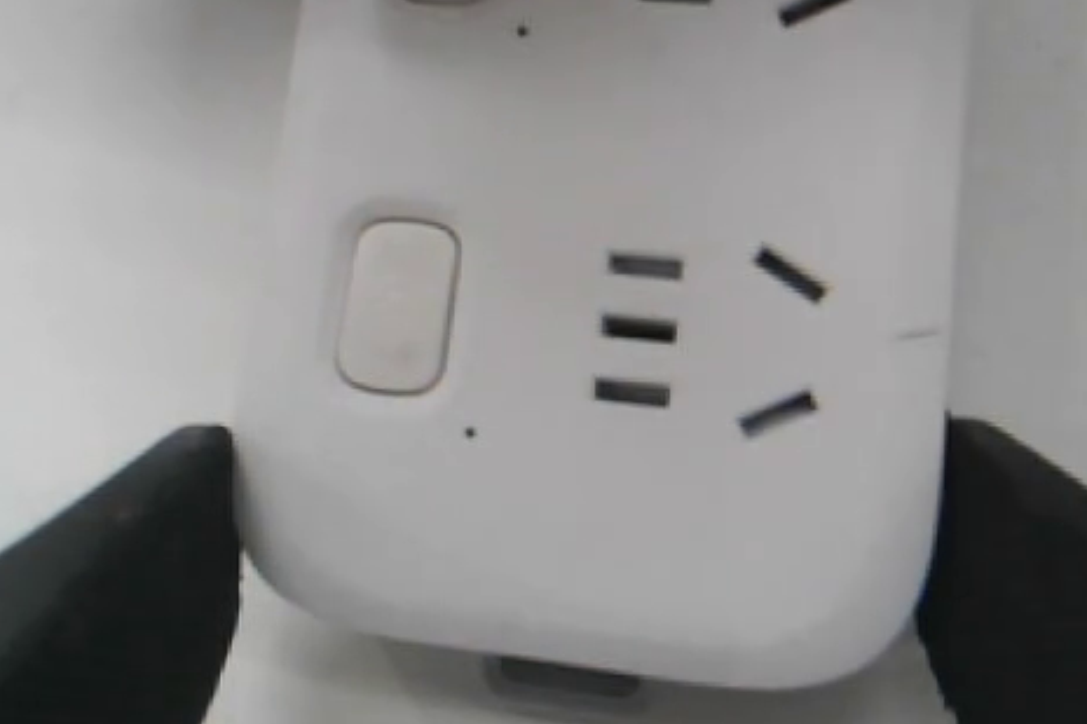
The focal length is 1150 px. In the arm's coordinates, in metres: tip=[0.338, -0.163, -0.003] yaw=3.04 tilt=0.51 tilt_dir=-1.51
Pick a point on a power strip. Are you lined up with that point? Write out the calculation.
Power strip: pixel (603, 488)
Spot straight below the gripper: (587, 553)
Offset right in the picture ≈ 0.002 m
Offset up in the picture ≈ 0.007 m
Picture right, in the arm's axes = (cos(yaw), sin(yaw)) = (cos(3.04), sin(3.04)) = (-0.995, 0.101)
Picture up, in the arm's axes = (-sin(yaw), cos(yaw)) = (-0.101, -0.995)
Move = offset right × picture right + offset up × picture up = 0.002 × (-0.995, 0.101) + 0.007 × (-0.101, -0.995) = (-0.003, -0.007) m
Goal = tip + move = (0.338, -0.163) + (-0.003, -0.007) = (0.335, -0.170) m
Distance to move = √((-0.003)² + (-0.007)²) = 0.008 m
Lined up (within 0.02 m)? 0.008 < 0.02, so yes
